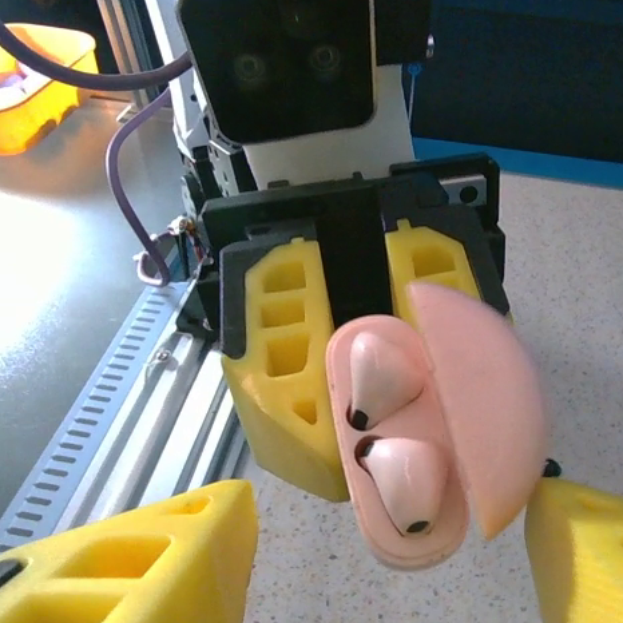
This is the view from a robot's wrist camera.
(1) The lid would vanish from the frame earliest under a pan in which direction, left or right?
Solution: left
(2) Measuring sideways from the lid, which edge of the frame, right or left, could a ruler reach only in the longest distance?
Solution: left
